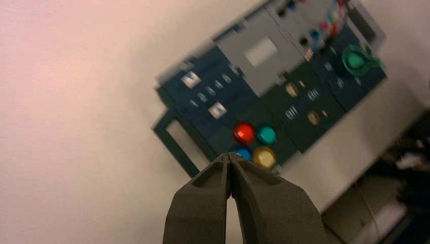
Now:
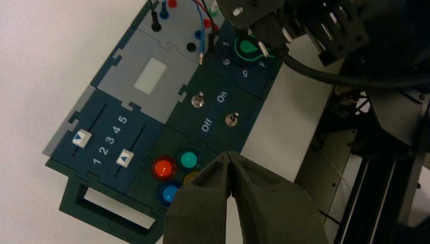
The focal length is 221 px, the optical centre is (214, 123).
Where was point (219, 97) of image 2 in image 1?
[310, 94]
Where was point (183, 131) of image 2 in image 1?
[270, 109]
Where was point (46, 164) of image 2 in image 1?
[155, 88]
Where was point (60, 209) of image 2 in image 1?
[152, 128]
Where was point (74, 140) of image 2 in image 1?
[184, 78]
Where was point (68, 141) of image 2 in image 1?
[178, 77]
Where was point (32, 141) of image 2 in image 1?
[135, 68]
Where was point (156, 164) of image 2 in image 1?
[239, 127]
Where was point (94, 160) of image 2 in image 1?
[191, 101]
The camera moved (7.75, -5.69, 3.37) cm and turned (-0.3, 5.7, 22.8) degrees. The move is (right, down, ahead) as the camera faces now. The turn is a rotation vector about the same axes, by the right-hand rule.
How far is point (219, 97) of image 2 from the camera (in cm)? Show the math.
Match in image 1: (310, 94)
Lens distortion: small
Corrected for the turn = (310, 94) rotated by (0.3, -5.7, -22.8) degrees = (267, 64)
Disparity in x = 267 - 219 = 48 px
Pixels from centre = 267 - 214 = 53 px
Depth = (focal length * move right - pixels from centre * move ahead) / disparity = (221 * 7.75 - 53 * 3.37) / 48 = (1712.75 - 178.61) / 48 = 1534.14 / 48 = 32.0 cm
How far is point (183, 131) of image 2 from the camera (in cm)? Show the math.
Match in image 1: (270, 109)
Lens distortion: small
Corrected for the turn = (270, 109) rotated by (0.3, -5.7, -22.8) degrees = (238, 92)
Disparity in x = 238 - 183 = 55 px
Pixels from centre = 238 - 214 = 24 px
Depth = (focal length * move right - pixels from centre * move ahead) / disparity = (221 * 7.75 - 24 * 3.37) / 55 = (1712.75 - 80.88) / 55 = 1631.87 / 55 = 29.7 cm
